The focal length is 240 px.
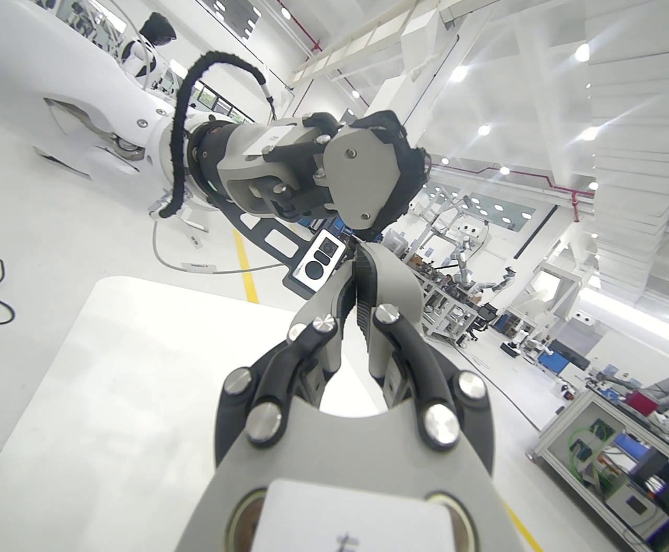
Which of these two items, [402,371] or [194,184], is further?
[194,184]

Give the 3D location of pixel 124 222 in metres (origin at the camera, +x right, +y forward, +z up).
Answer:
(-1.823, 1.845, 0.285)

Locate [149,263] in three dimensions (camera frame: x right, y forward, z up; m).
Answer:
(-1.429, 1.622, -0.033)

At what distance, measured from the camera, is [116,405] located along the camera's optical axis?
310 millimetres

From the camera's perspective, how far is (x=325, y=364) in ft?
0.277

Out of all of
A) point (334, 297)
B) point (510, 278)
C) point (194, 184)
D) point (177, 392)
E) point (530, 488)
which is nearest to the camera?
point (334, 297)

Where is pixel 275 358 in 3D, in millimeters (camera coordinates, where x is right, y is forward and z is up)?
(-25, 73, -32)

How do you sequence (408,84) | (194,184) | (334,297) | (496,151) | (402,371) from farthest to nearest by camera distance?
1. (496,151)
2. (408,84)
3. (194,184)
4. (334,297)
5. (402,371)

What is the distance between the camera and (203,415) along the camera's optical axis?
362 mm

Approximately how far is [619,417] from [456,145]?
6.538 metres

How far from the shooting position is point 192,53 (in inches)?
227.33

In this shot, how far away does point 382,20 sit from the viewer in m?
5.142

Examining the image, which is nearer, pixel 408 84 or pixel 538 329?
pixel 408 84

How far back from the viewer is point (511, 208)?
22.496ft

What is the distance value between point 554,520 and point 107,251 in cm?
370.0

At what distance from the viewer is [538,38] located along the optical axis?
379.7cm

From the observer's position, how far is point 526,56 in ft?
13.345

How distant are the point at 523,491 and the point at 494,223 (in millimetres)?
6613

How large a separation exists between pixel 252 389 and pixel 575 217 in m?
8.504

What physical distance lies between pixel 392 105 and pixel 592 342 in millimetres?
7737

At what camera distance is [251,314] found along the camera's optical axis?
645 mm

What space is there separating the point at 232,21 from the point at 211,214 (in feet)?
21.305

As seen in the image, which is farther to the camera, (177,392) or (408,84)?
(408,84)
